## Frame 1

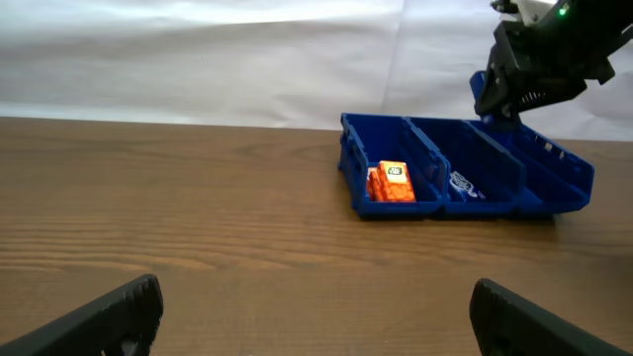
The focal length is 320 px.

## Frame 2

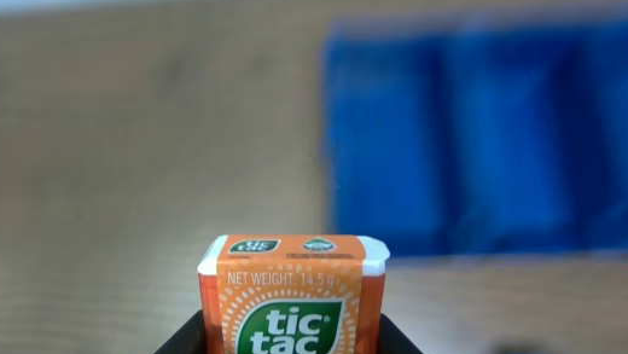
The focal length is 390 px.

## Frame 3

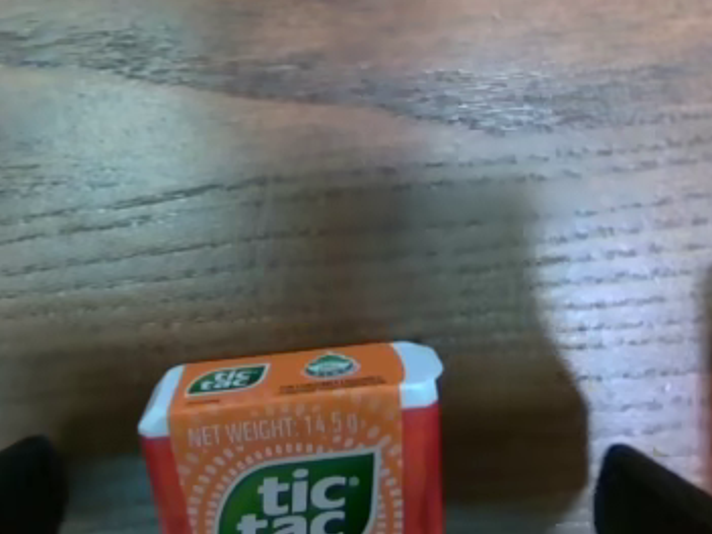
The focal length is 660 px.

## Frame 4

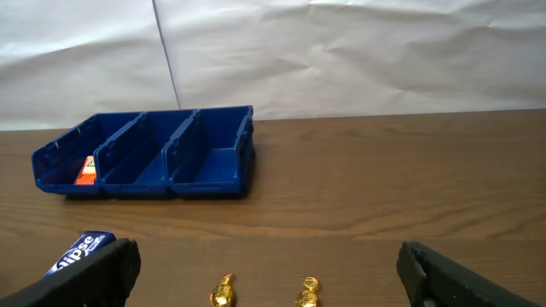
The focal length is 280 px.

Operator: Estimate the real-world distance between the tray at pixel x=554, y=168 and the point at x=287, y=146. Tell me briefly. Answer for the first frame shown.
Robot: Roughly 15 inches.
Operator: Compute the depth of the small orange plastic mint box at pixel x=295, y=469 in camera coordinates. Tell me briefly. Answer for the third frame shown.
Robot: About 3 inches from the camera.
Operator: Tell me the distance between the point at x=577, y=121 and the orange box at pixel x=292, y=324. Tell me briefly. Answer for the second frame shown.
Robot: That's roughly 15 inches.
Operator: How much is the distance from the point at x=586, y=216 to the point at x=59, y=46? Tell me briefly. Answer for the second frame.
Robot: It's about 20 inches.
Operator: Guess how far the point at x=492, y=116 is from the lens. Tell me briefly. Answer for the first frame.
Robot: Roughly 15 inches from the viewpoint.
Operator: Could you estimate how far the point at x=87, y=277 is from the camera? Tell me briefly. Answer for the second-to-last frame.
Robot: About 4 inches.
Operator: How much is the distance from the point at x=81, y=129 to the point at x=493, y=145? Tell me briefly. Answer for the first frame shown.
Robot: Close to 25 inches.
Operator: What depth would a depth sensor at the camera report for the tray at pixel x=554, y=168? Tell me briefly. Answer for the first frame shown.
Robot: The depth is 17 inches.
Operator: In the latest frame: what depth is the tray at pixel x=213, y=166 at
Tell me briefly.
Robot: The camera is 18 inches from the tray at pixel x=213, y=166.
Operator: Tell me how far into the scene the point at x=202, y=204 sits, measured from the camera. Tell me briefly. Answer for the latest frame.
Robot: 15 inches.
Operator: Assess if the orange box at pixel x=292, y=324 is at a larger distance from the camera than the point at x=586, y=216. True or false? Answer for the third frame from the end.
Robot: false
